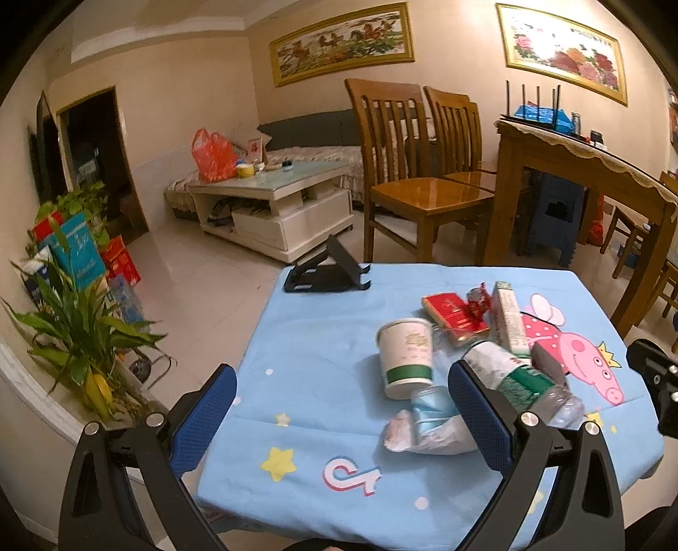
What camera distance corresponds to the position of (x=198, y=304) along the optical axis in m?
1.231

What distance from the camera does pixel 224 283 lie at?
4.450 feet

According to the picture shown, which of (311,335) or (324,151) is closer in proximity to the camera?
(311,335)

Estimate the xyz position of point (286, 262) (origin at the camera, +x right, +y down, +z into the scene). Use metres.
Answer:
(-0.301, -0.165, 1.422)

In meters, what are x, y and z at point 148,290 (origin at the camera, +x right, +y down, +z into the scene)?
(-1.304, -0.014, 1.414)

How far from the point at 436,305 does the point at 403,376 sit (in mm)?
150

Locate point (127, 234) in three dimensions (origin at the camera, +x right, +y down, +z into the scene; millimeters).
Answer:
(-2655, -721, 2367)

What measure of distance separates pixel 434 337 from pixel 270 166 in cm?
158.1

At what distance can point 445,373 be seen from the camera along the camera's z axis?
0.290 meters

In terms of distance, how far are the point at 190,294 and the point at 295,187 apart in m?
0.840

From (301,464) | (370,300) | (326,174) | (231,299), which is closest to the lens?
(301,464)

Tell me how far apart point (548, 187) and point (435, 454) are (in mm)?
1569

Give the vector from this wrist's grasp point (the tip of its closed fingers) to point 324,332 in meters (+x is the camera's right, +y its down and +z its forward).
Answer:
(-0.022, 0.023, 0.236)

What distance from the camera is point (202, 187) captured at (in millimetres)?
1599

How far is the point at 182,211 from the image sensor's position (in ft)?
7.748

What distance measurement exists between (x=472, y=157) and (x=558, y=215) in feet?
2.156

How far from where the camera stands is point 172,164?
2.355 meters

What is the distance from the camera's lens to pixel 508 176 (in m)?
0.713

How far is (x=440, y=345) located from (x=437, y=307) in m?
0.060

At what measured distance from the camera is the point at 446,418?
0.711 ft

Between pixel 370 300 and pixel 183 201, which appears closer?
pixel 370 300

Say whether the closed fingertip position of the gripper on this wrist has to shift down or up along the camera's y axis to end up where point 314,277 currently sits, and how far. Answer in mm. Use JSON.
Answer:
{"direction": "up", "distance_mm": 61}

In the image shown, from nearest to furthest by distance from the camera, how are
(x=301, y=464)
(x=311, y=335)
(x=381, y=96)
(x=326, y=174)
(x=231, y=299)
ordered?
(x=301, y=464), (x=311, y=335), (x=381, y=96), (x=231, y=299), (x=326, y=174)

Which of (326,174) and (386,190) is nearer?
(386,190)

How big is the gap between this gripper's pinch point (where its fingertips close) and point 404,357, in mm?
146

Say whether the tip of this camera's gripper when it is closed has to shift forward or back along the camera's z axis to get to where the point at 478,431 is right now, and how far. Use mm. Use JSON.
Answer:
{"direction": "back", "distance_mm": 54}

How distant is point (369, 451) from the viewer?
0.227 meters
